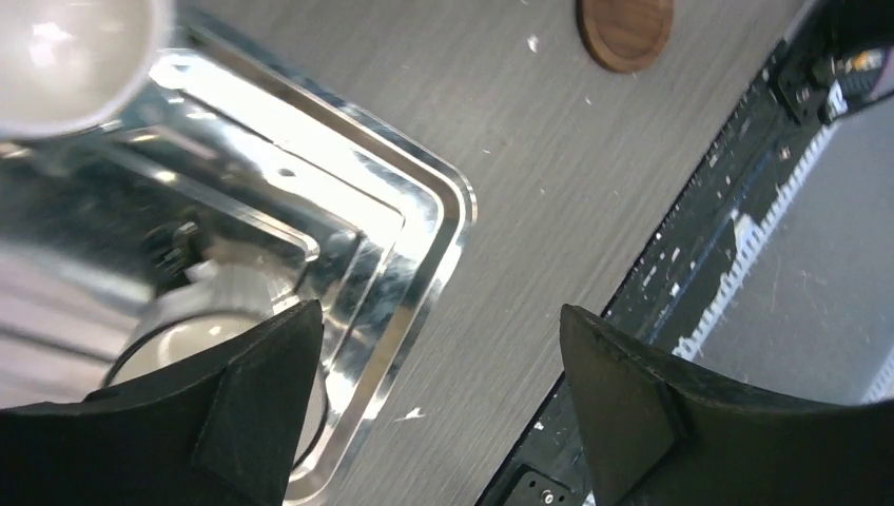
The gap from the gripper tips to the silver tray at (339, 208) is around 16.1 cm.
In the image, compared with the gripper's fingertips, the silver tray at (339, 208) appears higher.
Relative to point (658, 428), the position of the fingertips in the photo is higher.
